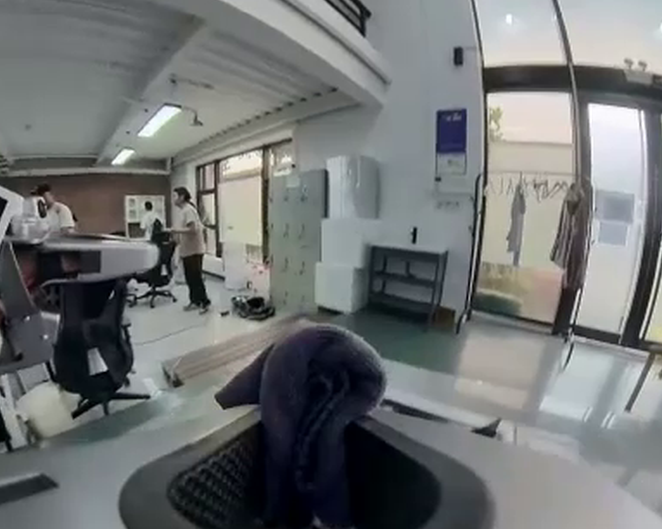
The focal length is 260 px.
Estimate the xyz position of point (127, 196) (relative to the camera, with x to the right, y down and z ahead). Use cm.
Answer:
(-421.0, -149.4, 451.0)

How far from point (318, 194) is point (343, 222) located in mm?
448

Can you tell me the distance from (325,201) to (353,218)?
43.0cm

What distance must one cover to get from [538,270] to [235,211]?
4564 mm

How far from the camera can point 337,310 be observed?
275.4 centimetres

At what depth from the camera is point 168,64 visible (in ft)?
5.471

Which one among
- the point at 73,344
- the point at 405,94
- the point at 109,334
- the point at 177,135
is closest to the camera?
the point at 73,344

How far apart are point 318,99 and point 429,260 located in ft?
7.538

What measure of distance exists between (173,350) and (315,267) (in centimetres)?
171.7

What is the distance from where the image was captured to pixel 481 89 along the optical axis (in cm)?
203.9

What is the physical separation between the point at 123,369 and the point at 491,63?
3.925 m

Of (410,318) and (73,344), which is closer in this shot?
(73,344)

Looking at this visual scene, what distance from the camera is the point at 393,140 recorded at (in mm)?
2596

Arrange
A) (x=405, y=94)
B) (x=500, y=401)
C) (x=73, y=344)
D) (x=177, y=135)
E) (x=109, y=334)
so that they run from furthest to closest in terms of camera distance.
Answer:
(x=177, y=135) → (x=405, y=94) → (x=109, y=334) → (x=73, y=344) → (x=500, y=401)

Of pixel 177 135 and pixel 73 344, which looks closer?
pixel 73 344

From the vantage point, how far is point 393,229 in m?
2.747

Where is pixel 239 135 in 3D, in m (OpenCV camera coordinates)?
(-1.437, -2.086, 3.854)

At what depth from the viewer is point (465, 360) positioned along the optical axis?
180.9 centimetres

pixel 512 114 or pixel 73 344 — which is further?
pixel 512 114

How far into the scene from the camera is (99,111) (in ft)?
7.864

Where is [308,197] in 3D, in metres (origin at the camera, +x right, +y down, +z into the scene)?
(-0.241, -0.733, 2.837)

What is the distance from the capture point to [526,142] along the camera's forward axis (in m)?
2.049

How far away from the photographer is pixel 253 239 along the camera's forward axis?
4.443m
